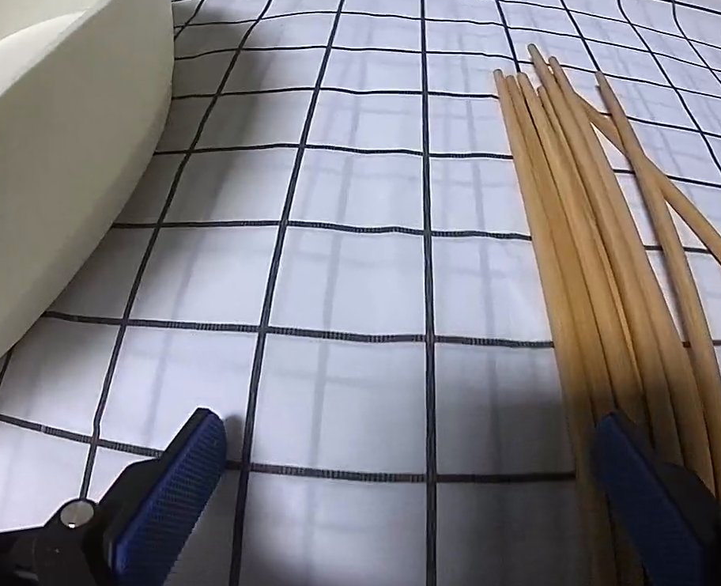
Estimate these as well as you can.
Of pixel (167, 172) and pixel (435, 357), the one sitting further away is pixel (167, 172).
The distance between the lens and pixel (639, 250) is 14 centimetres.
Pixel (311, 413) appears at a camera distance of 12 centimetres.
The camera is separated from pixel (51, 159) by 11 centimetres.
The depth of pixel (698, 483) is 7 centimetres.
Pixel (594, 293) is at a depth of 14 centimetres.
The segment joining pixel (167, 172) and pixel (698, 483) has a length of 20 centimetres.
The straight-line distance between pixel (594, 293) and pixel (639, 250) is 3 centimetres.
